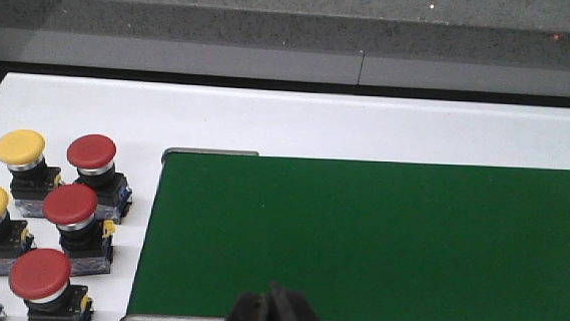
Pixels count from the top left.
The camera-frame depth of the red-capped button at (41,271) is 32 cm.
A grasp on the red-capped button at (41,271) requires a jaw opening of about 4 cm.
